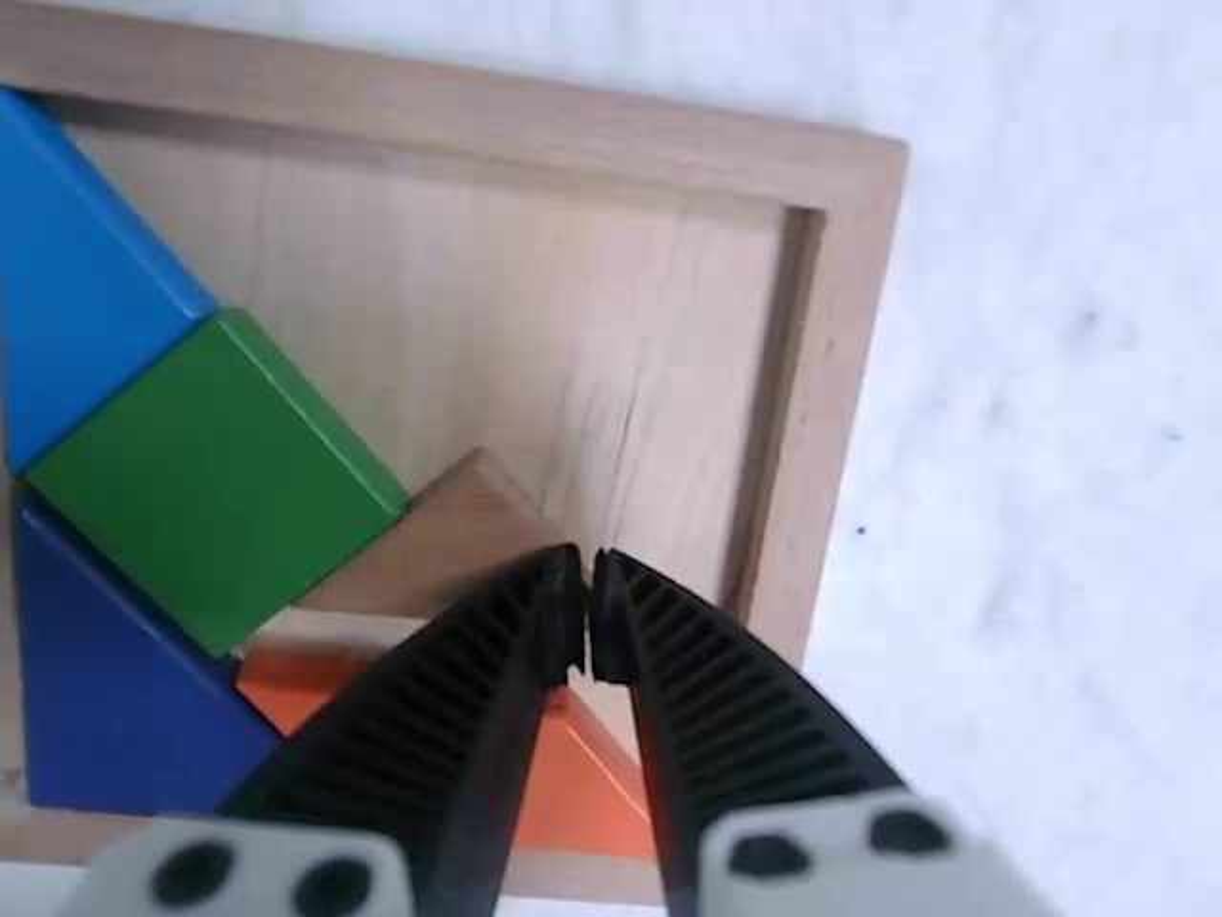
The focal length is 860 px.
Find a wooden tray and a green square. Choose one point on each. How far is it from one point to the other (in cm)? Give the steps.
Wooden tray: pixel (613, 291), depth ≈ 11.8 cm
Green square: pixel (222, 486), depth ≈ 11.3 cm
Gap across the image ≈ 5.7 cm
Depth gap = 11.8 - 11.3 = 0.5 cm
Distance = √(gap across the image² + depth gap²) = √(5.7² + 0.5²) = 5.7 cm
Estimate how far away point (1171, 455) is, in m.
0.129
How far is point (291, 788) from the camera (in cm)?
8.3
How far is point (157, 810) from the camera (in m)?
0.127
